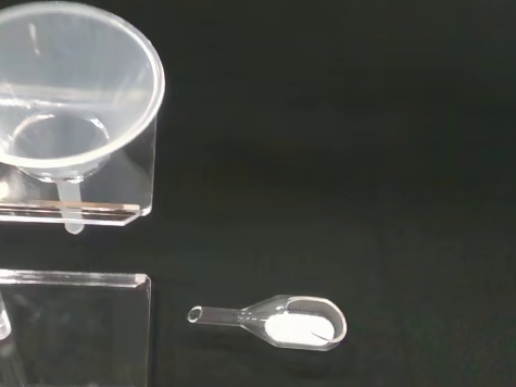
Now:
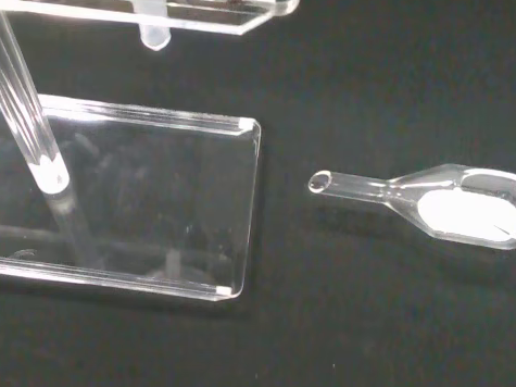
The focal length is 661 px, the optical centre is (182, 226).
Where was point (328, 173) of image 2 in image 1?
[200, 307]
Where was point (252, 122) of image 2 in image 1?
[144, 276]
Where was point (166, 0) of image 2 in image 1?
[81, 211]
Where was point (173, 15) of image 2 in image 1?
[85, 218]
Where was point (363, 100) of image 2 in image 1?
[221, 256]
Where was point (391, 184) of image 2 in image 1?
[243, 311]
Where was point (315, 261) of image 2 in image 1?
[197, 372]
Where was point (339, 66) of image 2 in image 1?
[202, 234]
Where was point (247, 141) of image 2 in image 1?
[141, 291]
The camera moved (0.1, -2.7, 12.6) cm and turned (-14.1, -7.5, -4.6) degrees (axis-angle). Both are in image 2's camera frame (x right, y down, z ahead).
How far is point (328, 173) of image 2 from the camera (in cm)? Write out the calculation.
In image 1: (200, 307)
Lens distortion: small
Without the rotation = (200, 307) rotated by (14.1, 7.5, 4.6) degrees = (288, 148)
Shift in x = 288 - 328 = -40 px
Pixels from centre = 288 - 182 = 106 px
Depth = (focal length × move right - pixels from centre × move ahead) / shift = (661 × 0.1 - 106 × 12.6) / (-40) = (66.1 - 1335.6) / (-40) = -1269.5 / (-40) = 31.7 cm
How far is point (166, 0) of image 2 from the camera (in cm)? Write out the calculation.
In image 1: (81, 211)
Lens distortion: small
Without the rotation = (81, 211) rotated by (14.1, 7.5, 4.6) degrees = (175, 40)
Shift in y = 40 - 0 = 40 px
Pixels from centre = 40 - 226 = -186 px
Depth = (focal length × move down - pixels from centre × move ahead) / shift = (661 × (-2.7) - (-186) × 12.6) / 40 = (-1784.7 - (-2343.6)) / 40 = 558.9 / 40 = 14.0 cm
